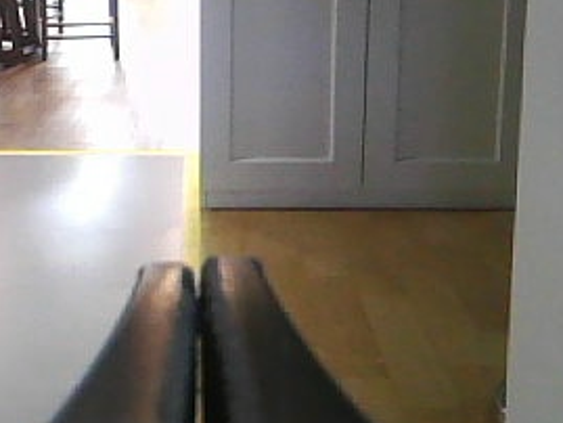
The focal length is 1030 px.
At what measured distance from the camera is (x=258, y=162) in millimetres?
2732

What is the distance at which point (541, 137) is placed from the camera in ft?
5.014

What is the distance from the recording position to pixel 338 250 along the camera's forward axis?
2560mm

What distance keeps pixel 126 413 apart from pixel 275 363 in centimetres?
1.5

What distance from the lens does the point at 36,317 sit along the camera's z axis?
7.836 feet

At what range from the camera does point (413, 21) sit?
2.618 meters

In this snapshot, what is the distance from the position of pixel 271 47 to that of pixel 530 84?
3.678 feet

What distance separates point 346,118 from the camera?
2699mm

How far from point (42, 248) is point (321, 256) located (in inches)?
28.14

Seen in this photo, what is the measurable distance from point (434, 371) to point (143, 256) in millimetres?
834

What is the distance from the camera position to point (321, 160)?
2.737 m

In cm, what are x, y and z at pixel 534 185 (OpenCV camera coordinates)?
(36.9, -4.1, 158.0)

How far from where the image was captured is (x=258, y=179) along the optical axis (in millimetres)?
2749

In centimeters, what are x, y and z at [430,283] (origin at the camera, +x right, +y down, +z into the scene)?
(32.5, 15.6, 239.4)

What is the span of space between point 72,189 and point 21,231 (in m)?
0.314

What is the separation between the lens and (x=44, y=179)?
3.117m

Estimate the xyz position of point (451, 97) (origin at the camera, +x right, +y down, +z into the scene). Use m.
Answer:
(0.431, -0.292, 2.699)
